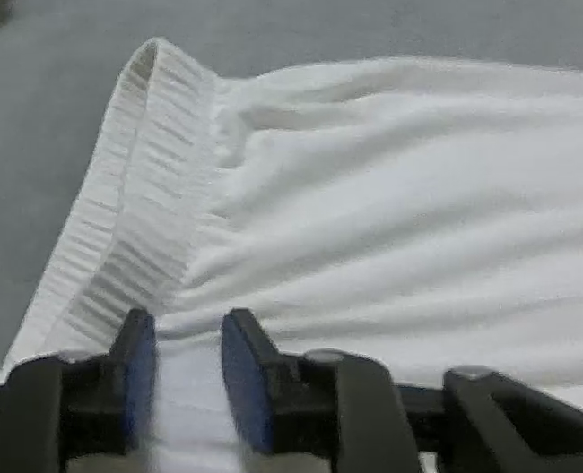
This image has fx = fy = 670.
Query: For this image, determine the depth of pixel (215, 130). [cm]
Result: 19.9
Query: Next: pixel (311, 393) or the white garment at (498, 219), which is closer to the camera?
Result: pixel (311, 393)
